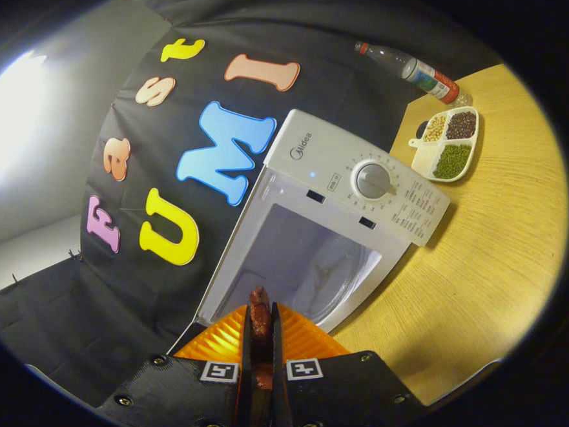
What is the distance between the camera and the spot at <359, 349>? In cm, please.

22.7

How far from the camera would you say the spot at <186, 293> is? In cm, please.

78.9

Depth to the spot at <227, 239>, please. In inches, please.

28.8

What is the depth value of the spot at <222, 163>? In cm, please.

69.7

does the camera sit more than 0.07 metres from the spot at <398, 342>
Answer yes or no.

Yes.

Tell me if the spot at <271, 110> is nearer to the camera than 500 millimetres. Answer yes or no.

No.

